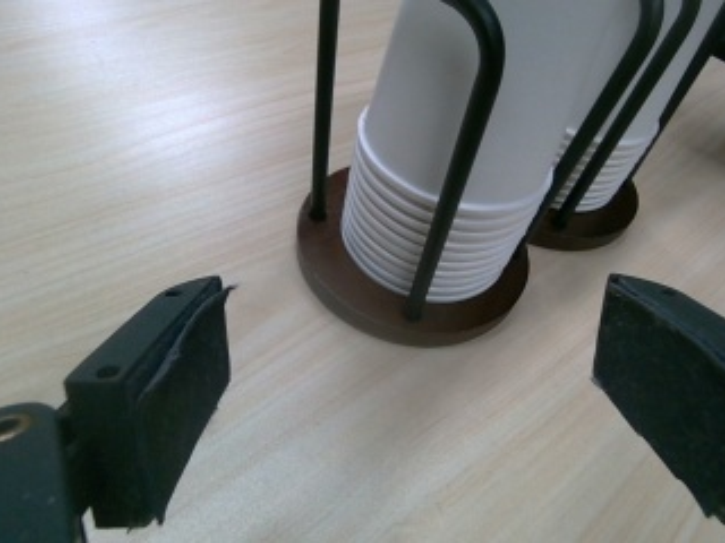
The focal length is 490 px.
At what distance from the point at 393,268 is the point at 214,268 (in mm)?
77

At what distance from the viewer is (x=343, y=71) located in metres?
0.34

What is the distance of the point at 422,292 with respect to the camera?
18.2 centimetres

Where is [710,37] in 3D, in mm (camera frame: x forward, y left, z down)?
(218, -156, -105)

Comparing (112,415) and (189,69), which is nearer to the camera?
(112,415)

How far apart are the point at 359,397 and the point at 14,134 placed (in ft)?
0.71

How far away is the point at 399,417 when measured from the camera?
0.587ft

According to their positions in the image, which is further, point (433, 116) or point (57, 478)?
point (433, 116)

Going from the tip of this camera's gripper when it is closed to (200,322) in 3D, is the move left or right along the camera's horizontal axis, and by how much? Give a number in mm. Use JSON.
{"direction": "left", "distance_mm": 38}

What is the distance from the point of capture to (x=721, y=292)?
25.0cm

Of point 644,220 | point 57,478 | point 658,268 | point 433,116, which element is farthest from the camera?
point 644,220

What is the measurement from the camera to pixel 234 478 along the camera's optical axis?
0.515 ft

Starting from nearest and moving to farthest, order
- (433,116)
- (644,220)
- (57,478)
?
(57,478) → (433,116) → (644,220)

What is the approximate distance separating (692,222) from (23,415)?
1.076ft

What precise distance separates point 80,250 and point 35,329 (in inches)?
1.56

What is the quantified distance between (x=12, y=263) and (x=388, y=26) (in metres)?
0.33

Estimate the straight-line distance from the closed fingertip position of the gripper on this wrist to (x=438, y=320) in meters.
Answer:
0.09

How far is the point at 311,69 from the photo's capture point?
0.33 meters

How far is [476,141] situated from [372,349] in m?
0.10

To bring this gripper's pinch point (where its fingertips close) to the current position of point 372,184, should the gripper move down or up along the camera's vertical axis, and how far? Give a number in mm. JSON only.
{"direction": "up", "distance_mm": 39}

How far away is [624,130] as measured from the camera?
0.666ft

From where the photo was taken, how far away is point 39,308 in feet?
0.60

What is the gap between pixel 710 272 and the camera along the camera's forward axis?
25.9 cm

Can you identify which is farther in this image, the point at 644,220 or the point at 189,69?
the point at 189,69

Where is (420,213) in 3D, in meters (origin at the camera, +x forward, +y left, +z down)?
(0.169, -0.020, -0.020)

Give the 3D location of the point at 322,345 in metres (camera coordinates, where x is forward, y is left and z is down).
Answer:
(0.194, 0.016, 0.029)

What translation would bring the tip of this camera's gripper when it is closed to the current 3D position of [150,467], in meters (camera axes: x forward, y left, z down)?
(-0.046, 0.039, 0.019)
